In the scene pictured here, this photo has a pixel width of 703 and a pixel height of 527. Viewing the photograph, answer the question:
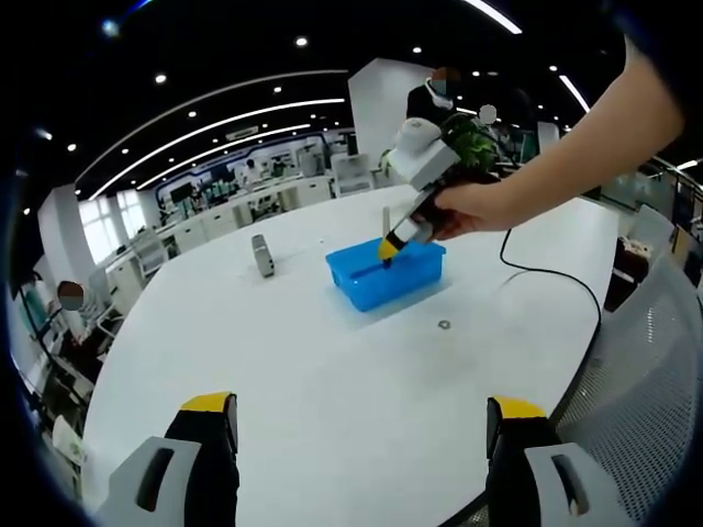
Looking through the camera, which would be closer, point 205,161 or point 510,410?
point 510,410

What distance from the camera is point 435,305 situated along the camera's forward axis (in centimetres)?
31.9

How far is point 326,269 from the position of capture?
0.459m

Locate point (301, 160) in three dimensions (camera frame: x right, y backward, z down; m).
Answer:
(-0.922, -2.925, -1.805)

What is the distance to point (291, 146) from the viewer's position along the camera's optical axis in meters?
4.367

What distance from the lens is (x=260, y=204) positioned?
3962 millimetres

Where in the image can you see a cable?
(539, 270)

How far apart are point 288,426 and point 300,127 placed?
221.38 inches

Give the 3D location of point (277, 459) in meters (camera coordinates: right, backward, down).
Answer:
(-0.081, -0.158, 0.160)

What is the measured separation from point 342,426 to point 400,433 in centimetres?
5.4

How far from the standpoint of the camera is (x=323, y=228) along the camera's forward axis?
2.286ft

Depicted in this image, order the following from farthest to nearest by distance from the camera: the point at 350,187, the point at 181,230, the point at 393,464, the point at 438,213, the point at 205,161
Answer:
the point at 205,161, the point at 350,187, the point at 181,230, the point at 438,213, the point at 393,464

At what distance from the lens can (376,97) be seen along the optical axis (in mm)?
2414

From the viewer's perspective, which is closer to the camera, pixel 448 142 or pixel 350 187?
pixel 448 142

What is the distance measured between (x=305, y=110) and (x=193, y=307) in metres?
5.383

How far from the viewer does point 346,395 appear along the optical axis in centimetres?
21.8

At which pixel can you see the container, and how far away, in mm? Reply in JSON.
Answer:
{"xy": [374, 280], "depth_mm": 307}

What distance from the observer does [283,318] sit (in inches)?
13.39

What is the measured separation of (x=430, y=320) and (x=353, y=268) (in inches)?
6.85
